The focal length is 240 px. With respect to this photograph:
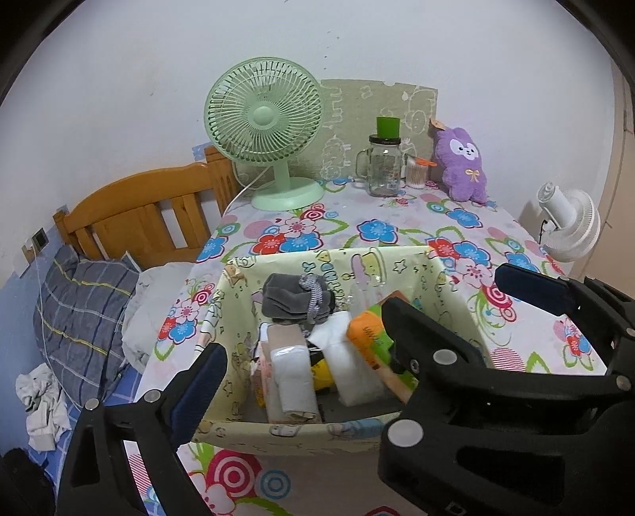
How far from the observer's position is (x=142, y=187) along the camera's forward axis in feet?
1.890

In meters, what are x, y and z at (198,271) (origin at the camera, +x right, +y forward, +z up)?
(-0.201, 0.368, 0.010)

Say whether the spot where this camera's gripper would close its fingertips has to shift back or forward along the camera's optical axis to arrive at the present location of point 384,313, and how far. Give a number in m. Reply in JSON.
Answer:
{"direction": "back", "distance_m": 0.028}

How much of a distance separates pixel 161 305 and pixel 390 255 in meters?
0.436

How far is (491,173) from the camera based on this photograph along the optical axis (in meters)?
0.598

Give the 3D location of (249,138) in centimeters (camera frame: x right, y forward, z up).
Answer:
(-12.3, 36.2, 24.2)

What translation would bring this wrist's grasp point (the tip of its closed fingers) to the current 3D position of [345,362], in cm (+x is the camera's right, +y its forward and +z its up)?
(2.0, 5.5, -3.2)

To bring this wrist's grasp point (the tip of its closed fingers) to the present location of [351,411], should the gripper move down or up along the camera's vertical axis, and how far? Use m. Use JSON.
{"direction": "down", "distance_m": 0.083}

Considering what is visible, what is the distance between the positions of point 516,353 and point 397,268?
0.193 meters

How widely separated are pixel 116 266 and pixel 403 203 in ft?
3.068

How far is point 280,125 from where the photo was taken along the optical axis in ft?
1.165

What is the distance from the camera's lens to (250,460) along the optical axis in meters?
0.164

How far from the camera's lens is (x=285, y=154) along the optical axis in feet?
1.368

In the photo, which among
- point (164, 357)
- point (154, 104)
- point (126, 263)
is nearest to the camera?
point (164, 357)

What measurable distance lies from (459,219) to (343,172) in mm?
339

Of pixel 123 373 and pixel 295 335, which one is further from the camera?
pixel 123 373

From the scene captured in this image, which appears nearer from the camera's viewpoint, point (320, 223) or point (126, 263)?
point (320, 223)

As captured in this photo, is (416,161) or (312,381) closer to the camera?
(312,381)

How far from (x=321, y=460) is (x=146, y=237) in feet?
2.844

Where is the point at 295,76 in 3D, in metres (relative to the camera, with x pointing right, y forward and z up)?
(-0.040, 0.305, 0.336)

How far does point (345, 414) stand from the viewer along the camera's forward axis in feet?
0.625

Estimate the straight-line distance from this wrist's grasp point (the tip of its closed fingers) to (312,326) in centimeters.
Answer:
8.2

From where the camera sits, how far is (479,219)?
450 millimetres

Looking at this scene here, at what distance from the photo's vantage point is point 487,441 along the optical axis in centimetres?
3.4

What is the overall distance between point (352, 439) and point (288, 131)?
43.5 cm

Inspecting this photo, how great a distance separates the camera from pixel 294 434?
0.335ft

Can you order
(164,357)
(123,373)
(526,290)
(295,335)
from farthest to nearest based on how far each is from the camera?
1. (123,373)
2. (164,357)
3. (295,335)
4. (526,290)
